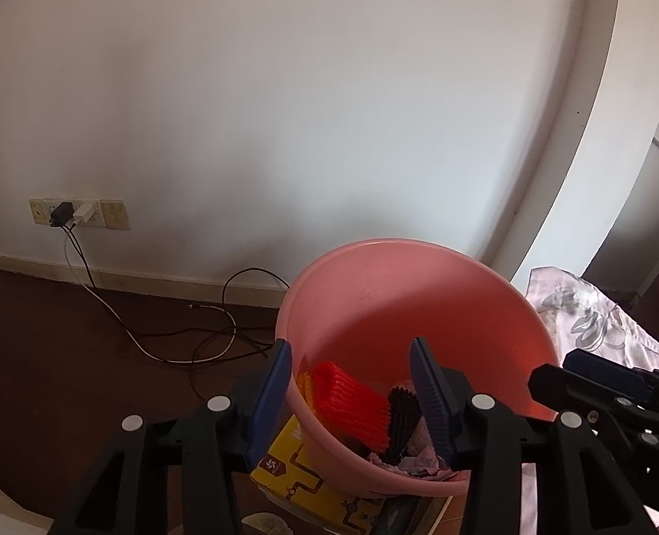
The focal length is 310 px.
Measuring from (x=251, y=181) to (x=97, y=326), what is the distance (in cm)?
65.1

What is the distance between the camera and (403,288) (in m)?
0.312

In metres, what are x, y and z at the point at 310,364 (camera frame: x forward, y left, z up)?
(0.285, 0.020, -0.094)

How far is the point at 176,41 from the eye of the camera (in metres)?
0.418

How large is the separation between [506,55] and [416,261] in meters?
0.520

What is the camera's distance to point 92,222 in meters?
0.667

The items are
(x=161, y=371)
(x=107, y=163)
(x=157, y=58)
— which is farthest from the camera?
(x=161, y=371)

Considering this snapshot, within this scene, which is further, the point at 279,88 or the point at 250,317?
the point at 250,317

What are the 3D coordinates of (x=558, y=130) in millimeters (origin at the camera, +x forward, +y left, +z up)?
(496, -510, 316)

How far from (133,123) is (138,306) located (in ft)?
1.751

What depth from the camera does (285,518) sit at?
465 millimetres

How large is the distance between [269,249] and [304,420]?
63.7cm

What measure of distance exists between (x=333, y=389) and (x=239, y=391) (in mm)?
162

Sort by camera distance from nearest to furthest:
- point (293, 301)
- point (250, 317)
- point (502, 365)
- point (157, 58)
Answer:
point (293, 301), point (502, 365), point (157, 58), point (250, 317)

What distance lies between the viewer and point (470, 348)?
0.291 meters

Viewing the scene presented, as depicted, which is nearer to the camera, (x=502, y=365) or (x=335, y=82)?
(x=502, y=365)

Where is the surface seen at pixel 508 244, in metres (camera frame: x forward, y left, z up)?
(0.708, -0.469, 0.062)

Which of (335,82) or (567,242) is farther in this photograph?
(567,242)

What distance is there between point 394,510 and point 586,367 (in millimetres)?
301

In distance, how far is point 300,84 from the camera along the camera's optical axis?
0.504m

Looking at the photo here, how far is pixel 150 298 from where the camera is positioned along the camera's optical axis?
2.723 feet

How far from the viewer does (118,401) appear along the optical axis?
586mm

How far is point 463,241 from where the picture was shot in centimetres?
74.8
